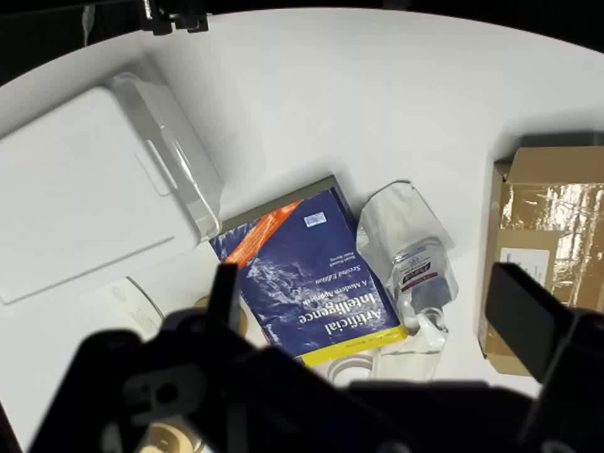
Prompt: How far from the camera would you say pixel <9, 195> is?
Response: Looks like 52.0 cm.

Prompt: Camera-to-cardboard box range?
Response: I'd say 54.3 cm.

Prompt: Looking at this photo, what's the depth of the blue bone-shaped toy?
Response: The camera can't see the blue bone-shaped toy from here.

